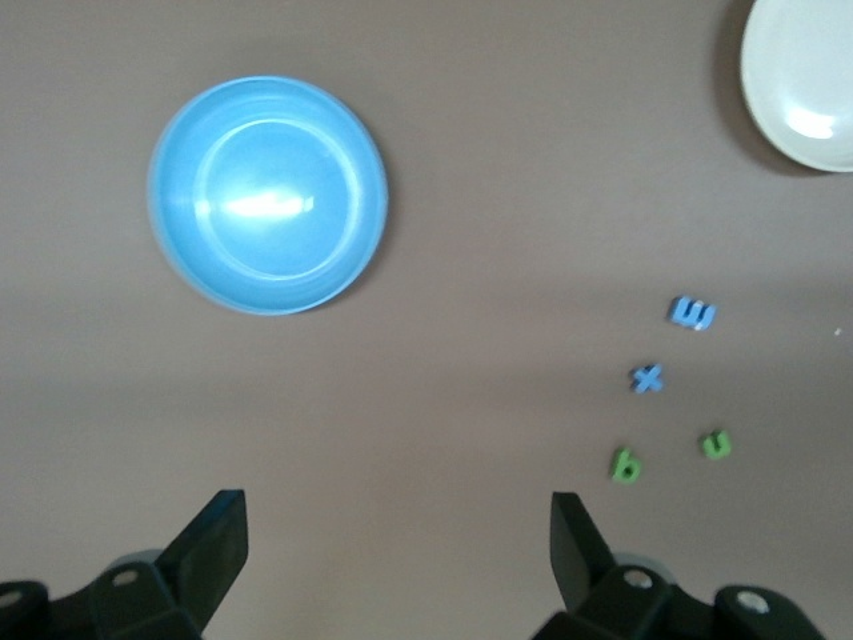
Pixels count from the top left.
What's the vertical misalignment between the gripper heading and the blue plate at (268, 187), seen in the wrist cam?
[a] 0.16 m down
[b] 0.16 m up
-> b
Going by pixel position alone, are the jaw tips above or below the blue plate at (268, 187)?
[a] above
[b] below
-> b
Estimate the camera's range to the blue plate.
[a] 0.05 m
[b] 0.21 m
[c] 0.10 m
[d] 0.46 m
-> d
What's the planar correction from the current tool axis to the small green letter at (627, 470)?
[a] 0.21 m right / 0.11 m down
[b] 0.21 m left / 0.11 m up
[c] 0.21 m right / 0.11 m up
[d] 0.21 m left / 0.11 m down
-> a
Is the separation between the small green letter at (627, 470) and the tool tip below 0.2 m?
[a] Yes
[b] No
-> b
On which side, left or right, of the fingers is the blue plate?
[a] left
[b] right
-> a
